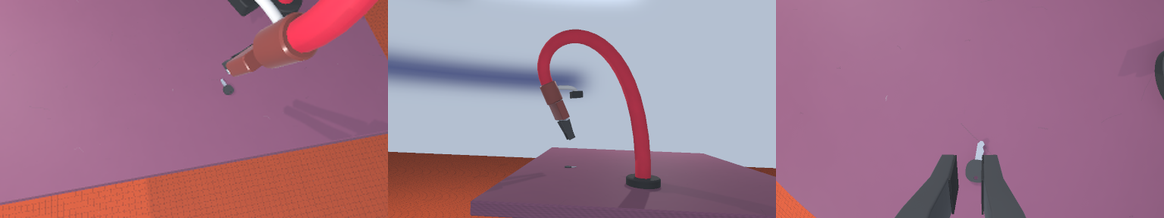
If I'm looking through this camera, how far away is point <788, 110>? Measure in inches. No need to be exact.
10 inches.
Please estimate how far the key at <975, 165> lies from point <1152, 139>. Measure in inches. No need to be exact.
9 inches.
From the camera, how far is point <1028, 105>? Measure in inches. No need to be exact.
9 inches.
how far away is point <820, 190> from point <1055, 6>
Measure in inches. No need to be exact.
14 inches.
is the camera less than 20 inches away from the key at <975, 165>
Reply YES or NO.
YES.
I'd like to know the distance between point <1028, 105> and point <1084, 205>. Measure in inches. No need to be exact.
5 inches.
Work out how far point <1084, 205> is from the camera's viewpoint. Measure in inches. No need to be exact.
9 inches.
